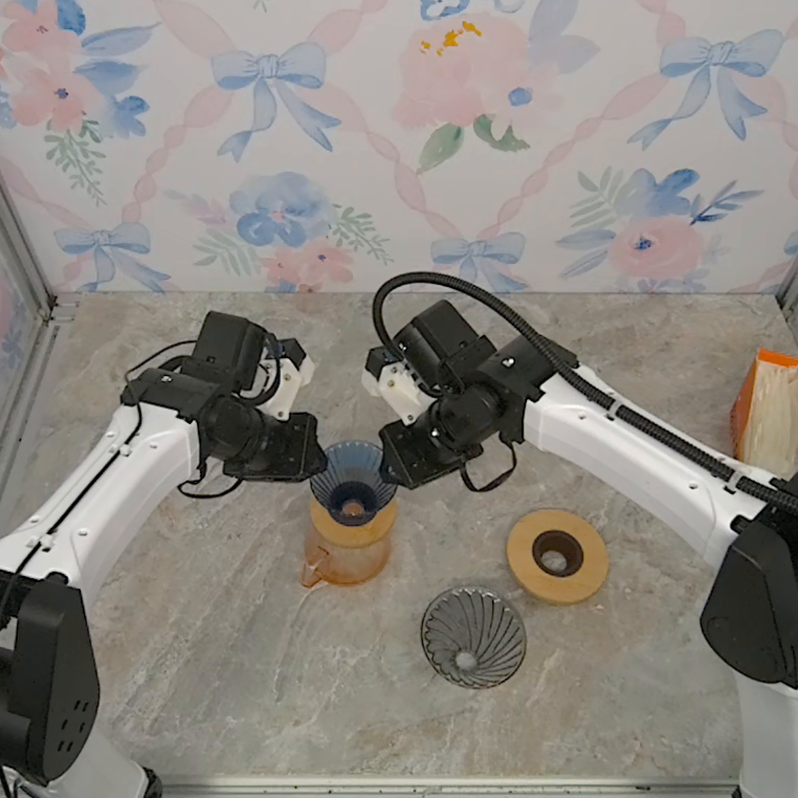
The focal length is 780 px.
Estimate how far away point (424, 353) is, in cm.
70.5
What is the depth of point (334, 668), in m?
0.870
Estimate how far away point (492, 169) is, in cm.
109.1
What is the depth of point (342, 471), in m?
0.873
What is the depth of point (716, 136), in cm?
105.2
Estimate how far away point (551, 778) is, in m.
0.807
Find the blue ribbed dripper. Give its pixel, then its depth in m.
(352, 490), 0.898 m
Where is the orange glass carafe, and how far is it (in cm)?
(338, 556), 93.8 cm
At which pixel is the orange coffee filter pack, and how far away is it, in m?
(768, 401), 0.980 m
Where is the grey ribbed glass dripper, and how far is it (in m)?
(472, 637), 0.857 m
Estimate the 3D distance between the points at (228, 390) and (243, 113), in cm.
51.1
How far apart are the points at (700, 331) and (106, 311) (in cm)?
91.6
